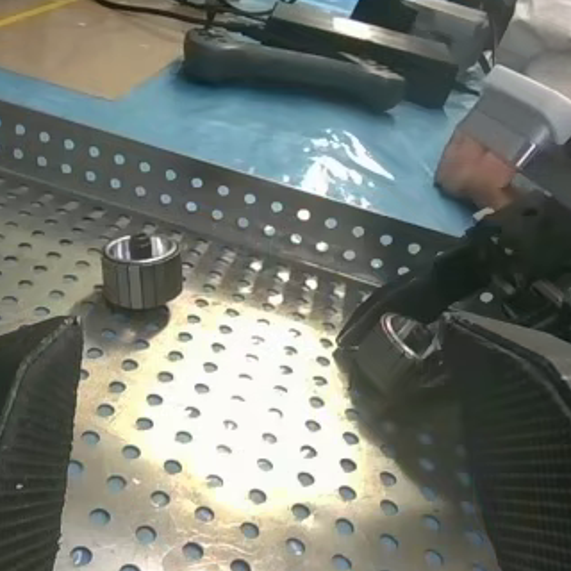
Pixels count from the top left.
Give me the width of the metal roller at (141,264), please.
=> ~0.033 metres
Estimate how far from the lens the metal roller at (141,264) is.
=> ~0.294 metres
